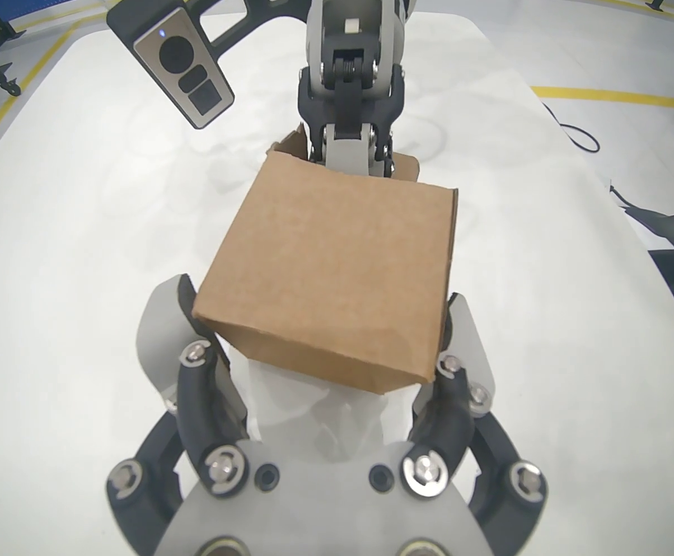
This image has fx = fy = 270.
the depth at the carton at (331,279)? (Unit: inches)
Close to 3.6 in.

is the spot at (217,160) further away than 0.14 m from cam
yes

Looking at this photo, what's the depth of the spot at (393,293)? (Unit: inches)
Maybe 3.5 in.

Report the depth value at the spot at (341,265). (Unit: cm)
9.4 cm, roughly.

